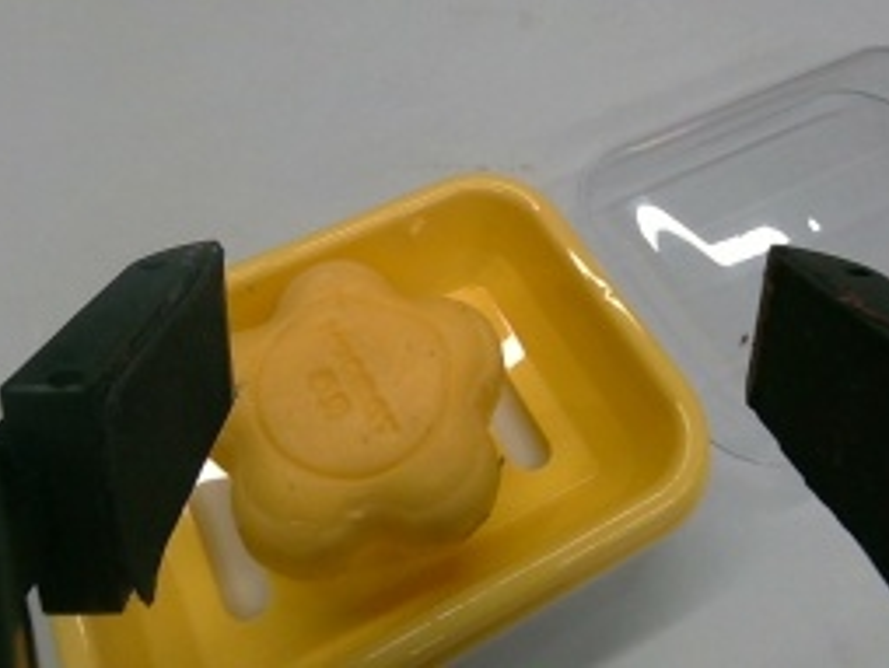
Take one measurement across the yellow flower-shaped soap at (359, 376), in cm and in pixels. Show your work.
Real size: about 6.0 cm
Edges: (353, 563), (364, 266)
Size in the image = sqrt((364 - 353)^2 + (563 - 266)^2) = 297 px
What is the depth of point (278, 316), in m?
0.158
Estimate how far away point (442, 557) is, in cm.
15.5
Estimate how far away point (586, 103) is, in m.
0.252
